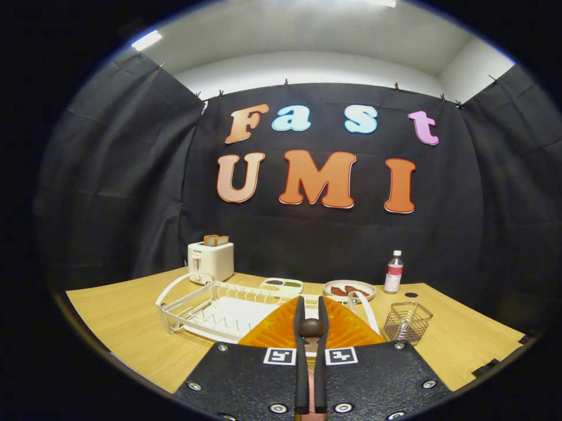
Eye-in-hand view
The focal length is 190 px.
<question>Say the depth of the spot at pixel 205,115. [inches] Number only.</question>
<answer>43.9</answer>
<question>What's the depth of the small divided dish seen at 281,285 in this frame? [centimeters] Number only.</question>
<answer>68.4</answer>
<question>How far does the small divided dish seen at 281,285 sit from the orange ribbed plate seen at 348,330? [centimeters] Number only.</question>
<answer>65.6</answer>
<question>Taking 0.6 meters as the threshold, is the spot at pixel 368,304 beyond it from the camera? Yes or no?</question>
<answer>No</answer>
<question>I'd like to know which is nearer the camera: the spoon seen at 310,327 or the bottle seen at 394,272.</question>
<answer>spoon</answer>
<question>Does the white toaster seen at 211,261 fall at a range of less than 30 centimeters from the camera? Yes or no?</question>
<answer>No</answer>
